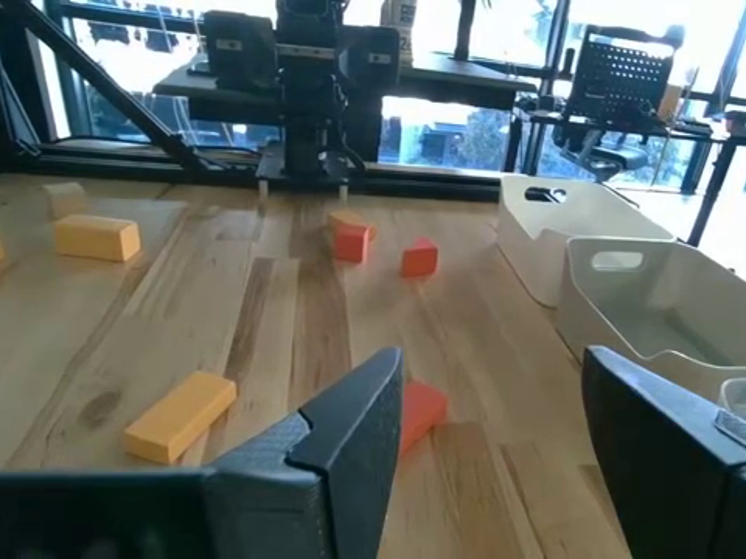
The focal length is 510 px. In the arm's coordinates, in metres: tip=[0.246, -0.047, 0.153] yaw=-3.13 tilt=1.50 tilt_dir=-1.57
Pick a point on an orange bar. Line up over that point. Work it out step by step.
Orange bar: pixel (179, 415)
Where the gripper would land: below the picture
Error right in the picture ≈ -0.147 m
Error up in the picture ≈ 0.139 m
Picture right, in the arm's axes = (cos(yaw), sin(yaw)) = (cos(-3.13), sin(-3.13)) = (-1.000, -0.012)
Picture up, in the arm's axes = (-sin(yaw), cos(yaw)) = (0.012, -1.000)
Move = error right * picture right + error up * picture up = -0.147 * (-1.000, -0.012) + 0.139 * (0.012, -1.000) = (0.149, -0.137) m
Target = tip + move = (0.246, -0.047) + (0.149, -0.137) = (0.395, -0.184) m
Length of the move = sqrt(0.149^2 + (-0.137)^2) = 0.202 m
Lined up before moving (within 0.02 m)? 0.202 >= 0.02, so no
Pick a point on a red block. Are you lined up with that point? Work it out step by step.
Red block: pixel (415, 407)
Where the gripper would land: below the picture
Error right in the picture ≈ -0.012 m
Error up in the picture ≈ 0.171 m
Picture right, in the arm's axes = (cos(yaw), sin(yaw)) = (cos(-3.13), sin(-3.13)) = (-1.000, -0.012)
Picture up, in the arm's axes = (-sin(yaw), cos(yaw)) = (0.012, -1.000)
Move = error right * picture right + error up * picture up = -0.012 * (-1.000, -0.012) + 0.171 * (0.012, -1.000) = (0.014, -0.171) m
Target = tip + move = (0.246, -0.047) + (0.014, -0.171) = (0.260, -0.218) m
Length of the move = sqrt(0.014^2 + (-0.171)^2) = 0.172 m
Lined up (within 0.02 m)? 0.172 >= 0.02, so no
